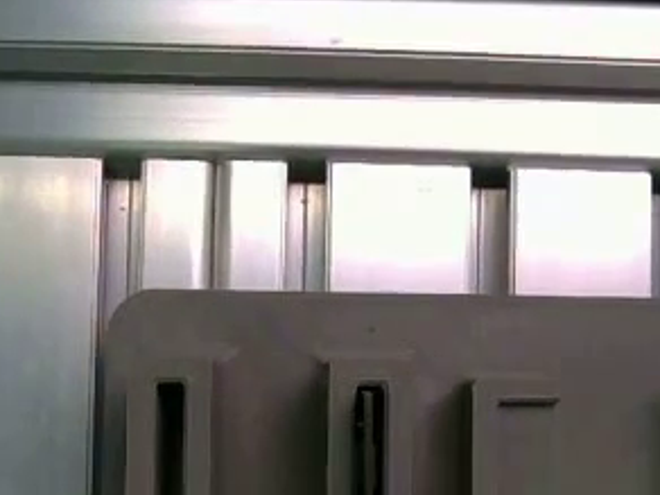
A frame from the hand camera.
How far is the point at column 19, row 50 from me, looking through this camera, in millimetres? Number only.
196
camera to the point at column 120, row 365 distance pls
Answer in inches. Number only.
7.2
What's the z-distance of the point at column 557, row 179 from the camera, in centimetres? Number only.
19.8
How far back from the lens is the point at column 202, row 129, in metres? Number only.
0.195
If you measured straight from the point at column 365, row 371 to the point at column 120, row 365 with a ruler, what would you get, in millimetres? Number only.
52
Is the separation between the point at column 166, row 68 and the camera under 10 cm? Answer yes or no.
no
